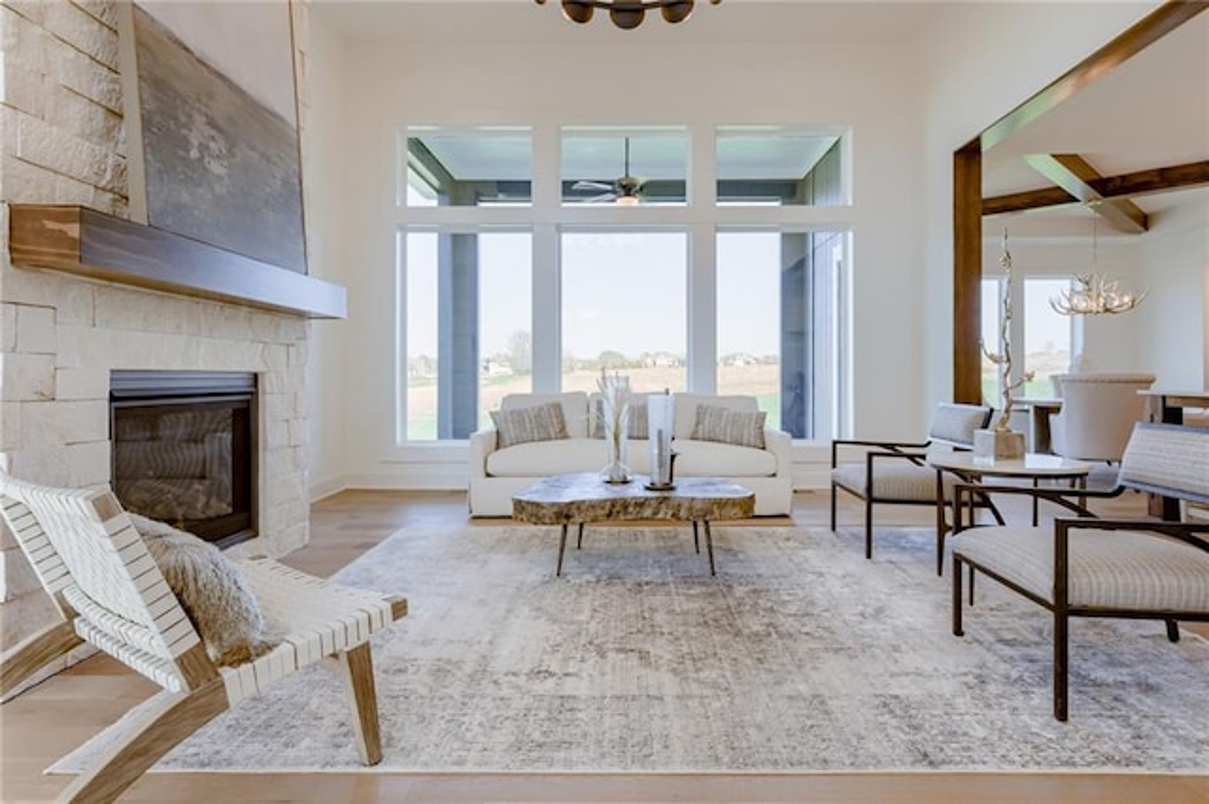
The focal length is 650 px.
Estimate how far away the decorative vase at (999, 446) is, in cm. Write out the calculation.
Opposite edges: (974, 444), (1025, 444)
True size ≈ 24.2 cm
Size in the image = 1025 - 974 = 51 px
Distance from the camera = focal length · true size / size in the image = 650 · 24.2 / 51 = 308.4 cm
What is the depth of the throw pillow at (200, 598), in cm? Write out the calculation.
Opposite edges: (142, 516), (232, 666)
True size ≈ 36.9 cm
Size in the image = √((232 - 142)² + (666 - 516)²) = 175 px
Distance from the camera = focal length · true size / size in the image = 650 · 36.9 / 175 = 137.1 cm
